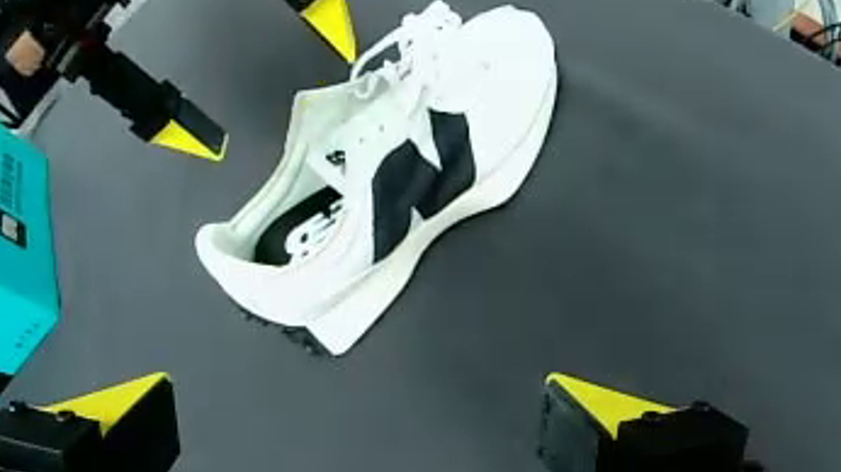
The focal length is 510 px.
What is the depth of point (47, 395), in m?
0.47
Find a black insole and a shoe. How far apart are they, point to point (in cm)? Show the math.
Black insole: at (271, 251), depth ≈ 33.9 cm
Shoe: at (431, 135), depth ≈ 31.2 cm
Offset in the image plane ≈ 12.8 cm
Depth offset = 33.9 − 31.2 = 2.7 cm
Distance = √(offset in the image plane² + depth offset²) = √(12.8² + 2.7²) = 13.1 cm
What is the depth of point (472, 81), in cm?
32.7
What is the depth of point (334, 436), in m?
0.31
